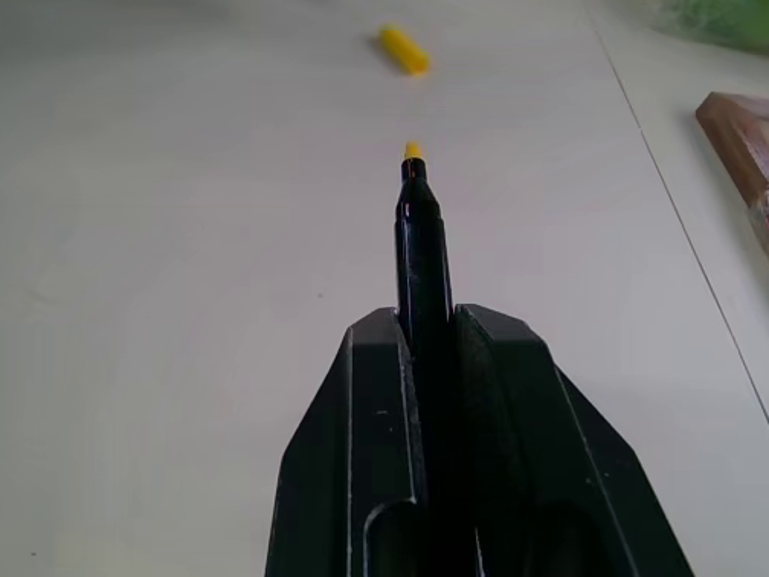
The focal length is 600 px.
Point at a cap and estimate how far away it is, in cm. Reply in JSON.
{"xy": [402, 48], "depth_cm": 35.5}
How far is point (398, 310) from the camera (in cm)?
9.8
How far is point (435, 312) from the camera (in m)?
0.094
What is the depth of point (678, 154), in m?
0.354
